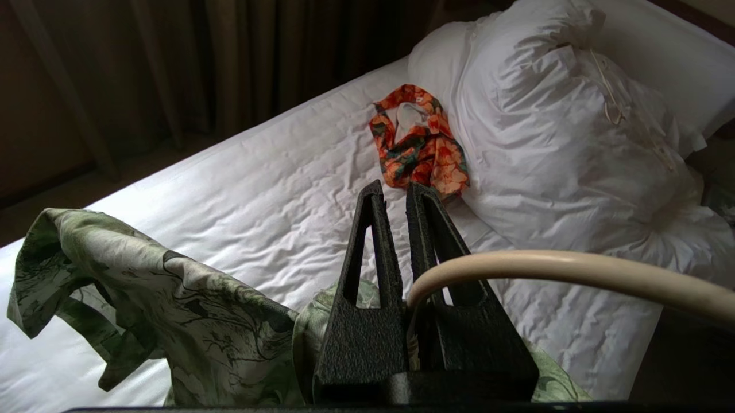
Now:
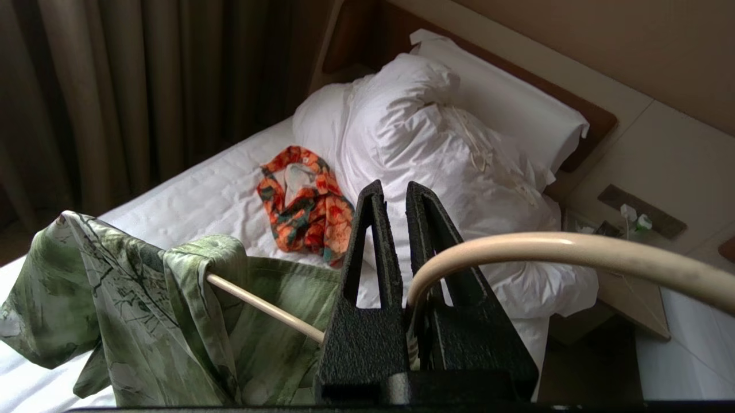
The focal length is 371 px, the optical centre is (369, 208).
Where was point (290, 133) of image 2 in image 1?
[405, 72]
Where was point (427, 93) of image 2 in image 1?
[563, 32]
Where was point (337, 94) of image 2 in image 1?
[459, 33]
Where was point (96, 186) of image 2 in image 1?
[227, 113]
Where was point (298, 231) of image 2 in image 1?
[406, 167]
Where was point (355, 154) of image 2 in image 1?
[471, 95]
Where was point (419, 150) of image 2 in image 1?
[544, 95]
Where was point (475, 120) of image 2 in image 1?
[615, 66]
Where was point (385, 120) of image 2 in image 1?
[510, 60]
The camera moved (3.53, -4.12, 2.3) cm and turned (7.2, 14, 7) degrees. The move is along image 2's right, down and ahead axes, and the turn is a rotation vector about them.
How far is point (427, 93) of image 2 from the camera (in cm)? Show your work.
Match in image 1: (563, 32)
Lens distortion: small
Corrected for the turn = (563, 32) rotated by (-7.2, -14, -7) degrees = (436, 84)
Shift in x = 436 - 427 = 9 px, too small to triangulate
Depth ≈ 108.1 cm
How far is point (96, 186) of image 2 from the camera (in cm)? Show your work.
Match in image 1: (227, 113)
Lens distortion: small
Corrected for the turn = (227, 113) rotated by (-7.2, -14, -7) degrees = (105, 178)
Shift in x = 105 - 96 = 9 px, too small to triangulate
Depth ≈ 154.6 cm
